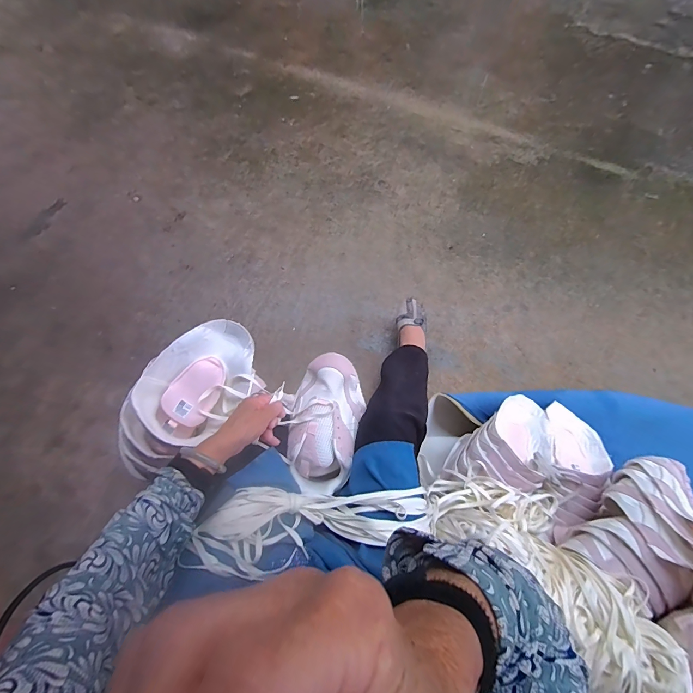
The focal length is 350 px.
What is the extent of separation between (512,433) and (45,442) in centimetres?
117.8

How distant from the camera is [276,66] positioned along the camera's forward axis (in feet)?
5.51

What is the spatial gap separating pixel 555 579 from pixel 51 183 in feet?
6.22

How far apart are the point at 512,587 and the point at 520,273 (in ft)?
3.70

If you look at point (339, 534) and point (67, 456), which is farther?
point (67, 456)

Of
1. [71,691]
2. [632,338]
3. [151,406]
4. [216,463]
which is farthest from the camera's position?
[632,338]

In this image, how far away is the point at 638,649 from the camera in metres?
0.47

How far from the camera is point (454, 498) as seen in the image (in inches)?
26.68

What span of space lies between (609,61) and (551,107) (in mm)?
594

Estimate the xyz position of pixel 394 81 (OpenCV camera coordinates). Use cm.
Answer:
(22.6, -125.2, 164.6)

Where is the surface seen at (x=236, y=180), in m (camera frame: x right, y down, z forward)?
(-0.423, -0.639, 1.339)

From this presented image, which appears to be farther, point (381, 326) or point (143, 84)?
point (143, 84)

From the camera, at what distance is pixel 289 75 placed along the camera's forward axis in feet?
5.38

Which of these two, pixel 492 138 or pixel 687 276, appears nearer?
pixel 687 276

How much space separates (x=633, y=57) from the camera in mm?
1809

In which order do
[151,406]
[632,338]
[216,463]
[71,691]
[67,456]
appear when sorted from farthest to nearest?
1. [632,338]
2. [67,456]
3. [151,406]
4. [216,463]
5. [71,691]

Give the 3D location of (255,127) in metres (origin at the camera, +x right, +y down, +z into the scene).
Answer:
(-0.384, -0.927, 1.474)

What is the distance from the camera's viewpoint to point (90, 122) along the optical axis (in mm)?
1476

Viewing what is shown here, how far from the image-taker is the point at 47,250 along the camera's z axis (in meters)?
1.17

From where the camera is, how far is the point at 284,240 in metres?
1.21

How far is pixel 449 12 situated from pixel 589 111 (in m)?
1.04

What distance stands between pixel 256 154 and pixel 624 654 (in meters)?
1.67

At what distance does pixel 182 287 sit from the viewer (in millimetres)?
1127
